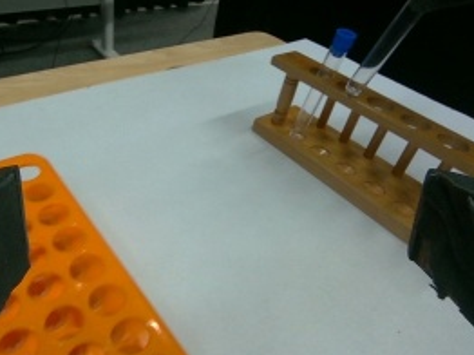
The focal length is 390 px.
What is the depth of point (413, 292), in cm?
28.1
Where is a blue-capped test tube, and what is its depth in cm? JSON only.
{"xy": [344, 37], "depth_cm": 32.1}
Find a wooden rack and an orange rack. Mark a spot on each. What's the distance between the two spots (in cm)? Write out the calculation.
Wooden rack: pixel (373, 183), depth ≈ 35.3 cm
Orange rack: pixel (78, 330), depth ≈ 18.4 cm
Offset across the image ≈ 23.0 cm
Depth offset = 35.3 - 18.4 = 16.9 cm
Distance = √(offset across the image² + depth offset²) = √(23.0² + 16.9²) = 28.5 cm
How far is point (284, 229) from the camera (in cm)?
31.6
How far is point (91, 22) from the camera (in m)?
2.25
